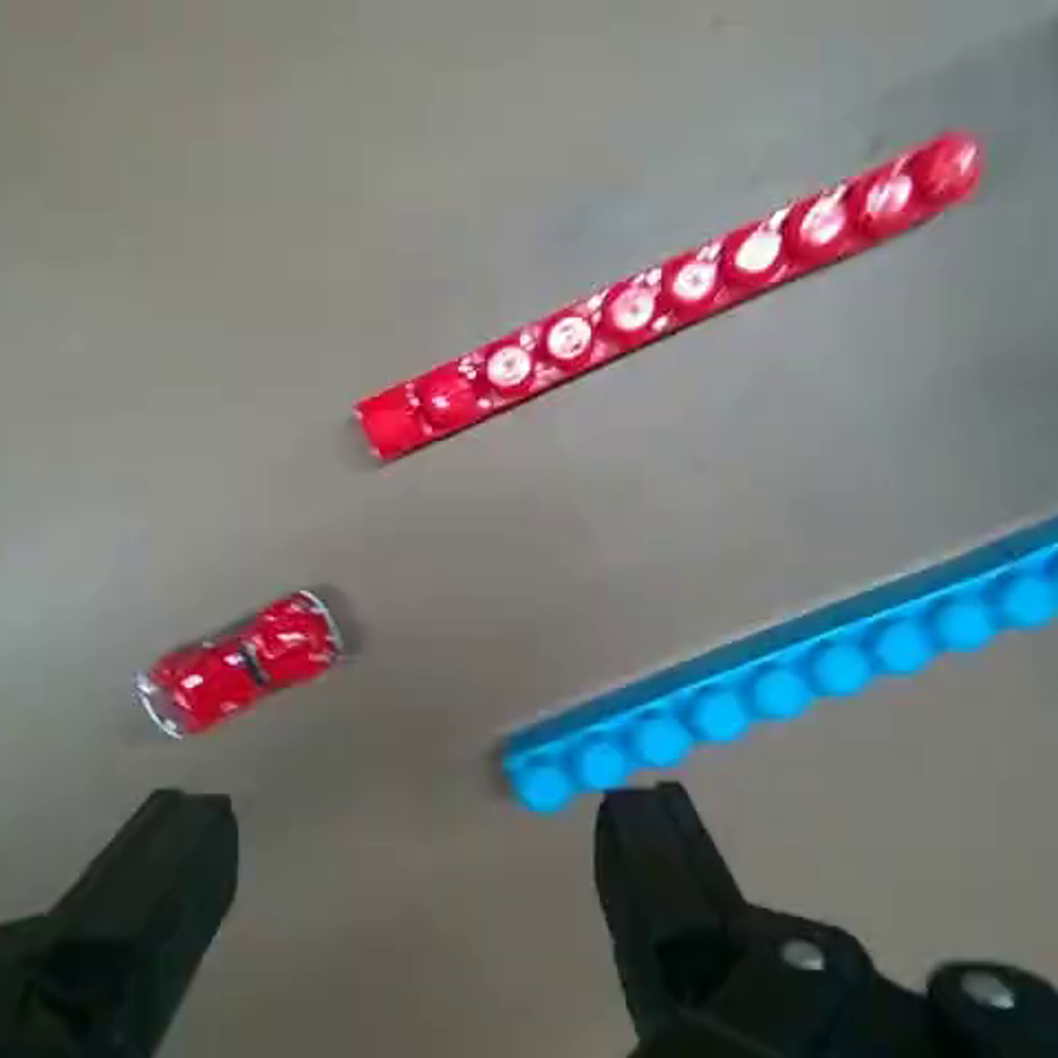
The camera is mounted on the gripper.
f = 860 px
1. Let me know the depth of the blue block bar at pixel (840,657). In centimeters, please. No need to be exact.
Somewhere near 42 centimeters.
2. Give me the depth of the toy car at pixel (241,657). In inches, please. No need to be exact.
17 inches.
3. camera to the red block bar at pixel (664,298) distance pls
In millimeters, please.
About 400 millimeters.
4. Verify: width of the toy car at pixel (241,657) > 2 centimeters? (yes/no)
yes
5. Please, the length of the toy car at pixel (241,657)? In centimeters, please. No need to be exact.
12 centimeters.
